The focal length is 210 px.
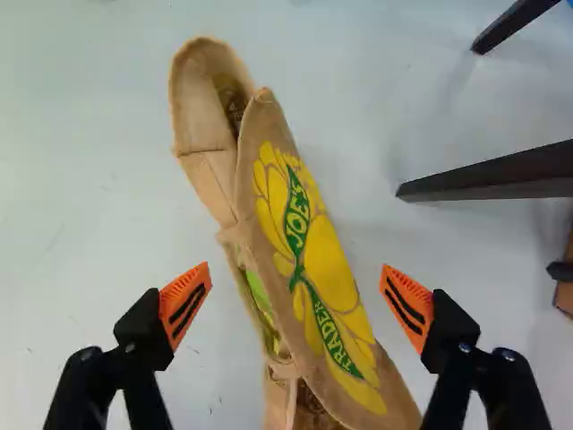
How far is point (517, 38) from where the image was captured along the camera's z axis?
1.538ft

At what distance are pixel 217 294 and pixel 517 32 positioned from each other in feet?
3.070

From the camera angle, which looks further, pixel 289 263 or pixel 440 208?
pixel 440 208

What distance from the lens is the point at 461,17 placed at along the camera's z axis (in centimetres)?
46.3

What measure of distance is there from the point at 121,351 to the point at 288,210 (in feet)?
0.691

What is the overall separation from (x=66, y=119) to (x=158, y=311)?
616 mm

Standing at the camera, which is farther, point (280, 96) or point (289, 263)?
point (280, 96)

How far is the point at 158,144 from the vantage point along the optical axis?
465 mm

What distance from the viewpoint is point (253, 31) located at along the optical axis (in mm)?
453

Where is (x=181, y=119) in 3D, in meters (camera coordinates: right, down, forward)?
(-0.104, -0.095, 0.193)

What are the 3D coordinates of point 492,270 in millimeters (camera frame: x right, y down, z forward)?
(468, 110, 497)

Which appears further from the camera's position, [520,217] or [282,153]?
[520,217]

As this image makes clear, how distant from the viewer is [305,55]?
0.460 metres

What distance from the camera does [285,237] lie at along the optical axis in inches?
10.36

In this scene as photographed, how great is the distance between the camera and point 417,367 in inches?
20.09

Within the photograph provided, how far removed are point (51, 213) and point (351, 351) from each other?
68.8 centimetres

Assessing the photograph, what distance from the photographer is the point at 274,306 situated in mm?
200

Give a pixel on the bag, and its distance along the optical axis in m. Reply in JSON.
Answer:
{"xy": [309, 233], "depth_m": 0.318}
